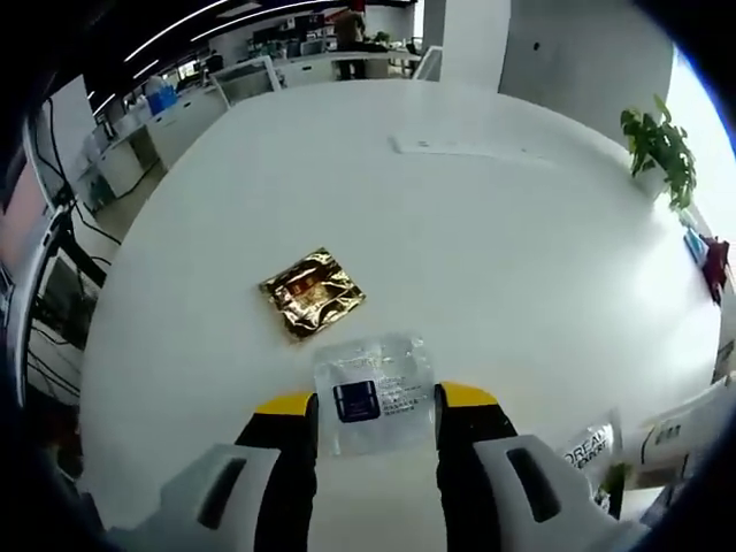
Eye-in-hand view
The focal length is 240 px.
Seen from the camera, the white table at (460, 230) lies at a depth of 0.217 m.
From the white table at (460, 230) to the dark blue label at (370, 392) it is 0.168 m.
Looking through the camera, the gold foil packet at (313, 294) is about 0.178 m away.
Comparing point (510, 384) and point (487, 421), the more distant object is point (510, 384).
